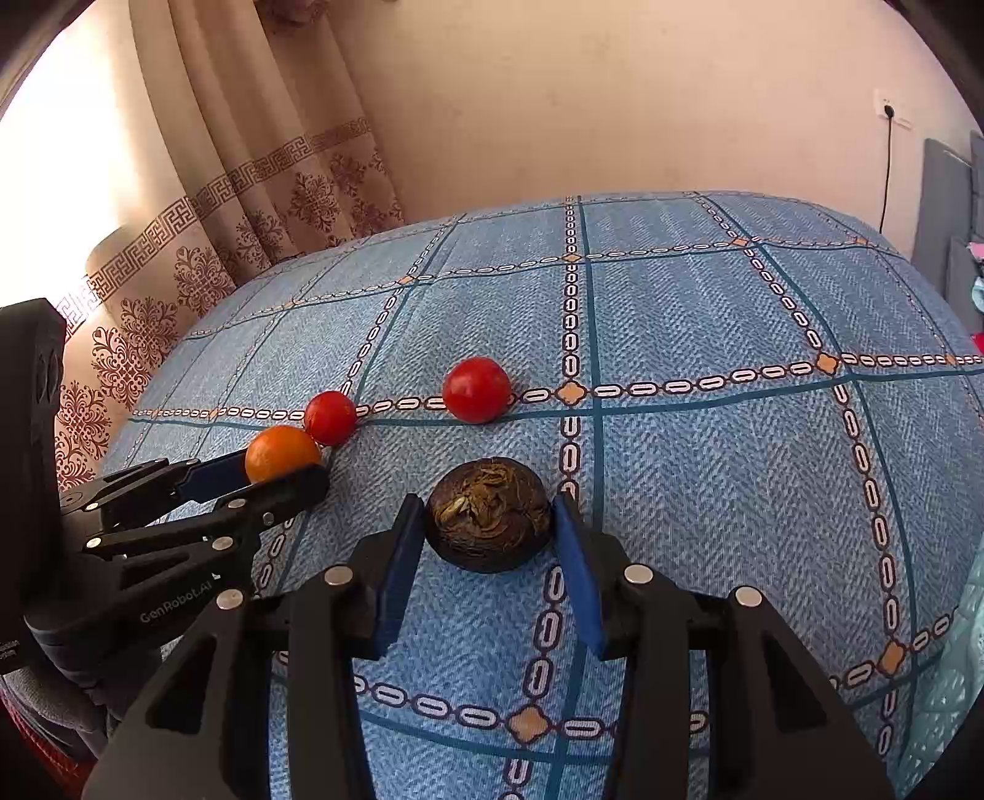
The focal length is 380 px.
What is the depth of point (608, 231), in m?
0.265
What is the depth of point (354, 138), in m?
0.769
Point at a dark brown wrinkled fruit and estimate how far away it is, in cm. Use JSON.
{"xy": [489, 524], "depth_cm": 10.6}
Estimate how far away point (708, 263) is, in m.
0.199
